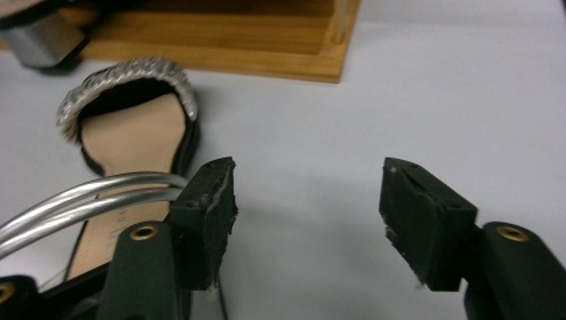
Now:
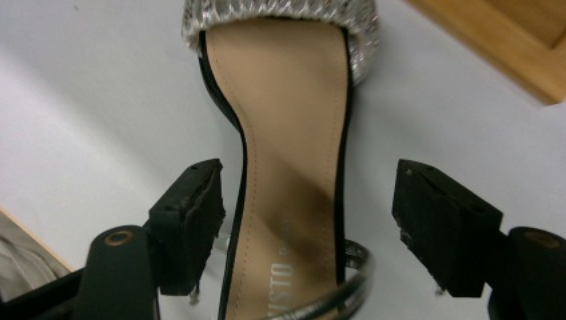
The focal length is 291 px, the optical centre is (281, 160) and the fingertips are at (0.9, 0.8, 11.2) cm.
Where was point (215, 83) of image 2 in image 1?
[91, 156]
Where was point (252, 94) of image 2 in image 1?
[116, 152]
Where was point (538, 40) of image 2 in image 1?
[306, 54]
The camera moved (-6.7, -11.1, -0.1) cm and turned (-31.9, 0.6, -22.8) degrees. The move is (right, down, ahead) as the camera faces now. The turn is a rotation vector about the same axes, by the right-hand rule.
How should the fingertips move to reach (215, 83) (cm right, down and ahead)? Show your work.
In image 1: (91, 156)
Lens distortion: small
Corrected for the turn = (91, 156) rotated by (31.9, -0.6, 22.8) degrees = (91, -130)
Disparity in y = -130 − 83 = -213 px
Pixels from centre = -130 − 160 = -290 px
Depth = (focal length × move down − pixels from centre × move ahead) ÷ disparity = (291 × (-11.1) − (-290) × (-0.1)) ÷ (-213) = (-3230.1 − 29) ÷ (-213) = -3259.1 ÷ (-213) = 15.3 cm
Right of the camera = (x − centre x) × depth ÷ focal length = (215 − 281) × 15.3 ÷ 291 = -3.5 cm
Down from the camera = (y − centre y) × depth ÷ focal length = (83 − 160) × 15.3 ÷ 291 = -4.0 cm
From the fingertips = (right, down, depth) − fingertips = (-3.5, -4.0, 15.3) − (0.9, 0.8, 11.2) = (-4.4, -4.8, 4.1) cm
If I closed now, would that point be between the fingertips? no
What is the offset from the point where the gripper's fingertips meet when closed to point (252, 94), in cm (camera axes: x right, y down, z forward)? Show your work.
In image 1: (116, 152)
Lens distortion: small
Corrected for the turn = (116, 152) rotated by (31.9, -0.6, 22.8) degrees = (124, -121)
Disparity in y = -121 − 94 = -215 px
Pixels from centre = -121 − 160 = -281 px
Depth = (focal length × move down − pixels from centre × move ahead) ÷ disparity = (291 × (-11.1) − (-281) × (-0.1)) ÷ (-215) = (-3230.1 − 28.1) ÷ (-215) = -3258.2 ÷ (-215) = 15.2 cm
Right of the camera = (x − centre x) × depth ÷ focal length = (252 − 281) × 15.2 ÷ 291 = -1.5 cm
Down from the camera = (y − centre y) × depth ÷ focal length = (94 − 160) × 15.2 ÷ 291 = -3.4 cm
From the fingertips = (right, down, depth) − fingertips = (-1.5, -3.4, 15.2) − (0.9, 0.8, 11.2) = (-2.4, -4.2, 4.0) cm
If I closed now, would that point be between the fingertips? no
